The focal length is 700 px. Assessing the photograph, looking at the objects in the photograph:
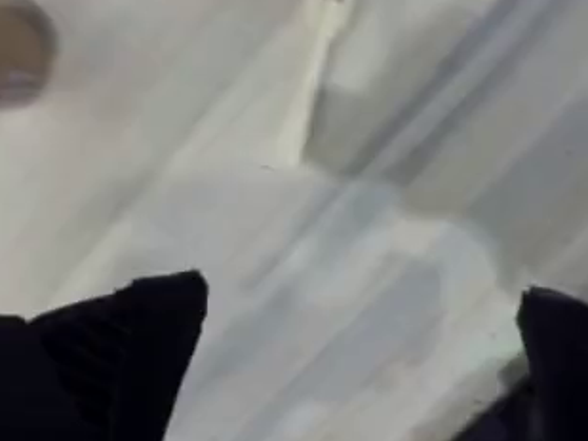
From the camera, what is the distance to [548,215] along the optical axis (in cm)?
38.1

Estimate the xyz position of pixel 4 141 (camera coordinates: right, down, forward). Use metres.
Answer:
(-0.174, -0.047, 0.439)

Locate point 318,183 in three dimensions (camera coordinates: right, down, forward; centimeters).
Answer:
(1.5, -2.1, 40.4)

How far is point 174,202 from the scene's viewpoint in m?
0.425

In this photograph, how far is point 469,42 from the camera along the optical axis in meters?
0.370

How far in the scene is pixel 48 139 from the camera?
433 millimetres

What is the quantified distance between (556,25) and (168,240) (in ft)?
0.830

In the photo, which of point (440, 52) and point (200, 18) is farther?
point (200, 18)

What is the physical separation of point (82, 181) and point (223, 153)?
3.56 inches

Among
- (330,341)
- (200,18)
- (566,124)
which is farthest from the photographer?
(330,341)

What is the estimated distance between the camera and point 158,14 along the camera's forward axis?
403 millimetres

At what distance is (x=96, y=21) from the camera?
1.351 ft

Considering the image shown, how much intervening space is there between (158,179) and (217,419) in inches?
6.26

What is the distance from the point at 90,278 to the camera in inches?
17.61

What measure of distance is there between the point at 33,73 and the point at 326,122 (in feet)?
0.549

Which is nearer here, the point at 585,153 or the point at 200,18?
the point at 585,153

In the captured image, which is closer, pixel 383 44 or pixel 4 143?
pixel 383 44

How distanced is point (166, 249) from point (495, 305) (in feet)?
0.659

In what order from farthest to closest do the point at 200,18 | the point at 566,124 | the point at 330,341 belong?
the point at 330,341, the point at 200,18, the point at 566,124

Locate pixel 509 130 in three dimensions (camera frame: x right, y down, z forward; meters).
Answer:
(0.118, -0.050, 0.376)

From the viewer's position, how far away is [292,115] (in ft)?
1.308

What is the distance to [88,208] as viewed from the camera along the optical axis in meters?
0.437

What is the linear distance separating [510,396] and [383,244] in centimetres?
12.0
